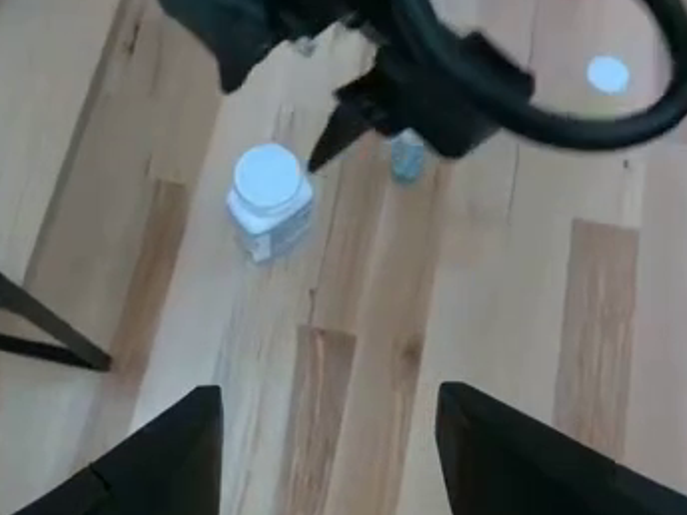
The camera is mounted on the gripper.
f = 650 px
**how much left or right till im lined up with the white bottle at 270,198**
Left by 0.4 in.

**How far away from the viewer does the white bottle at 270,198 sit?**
14.6 in.

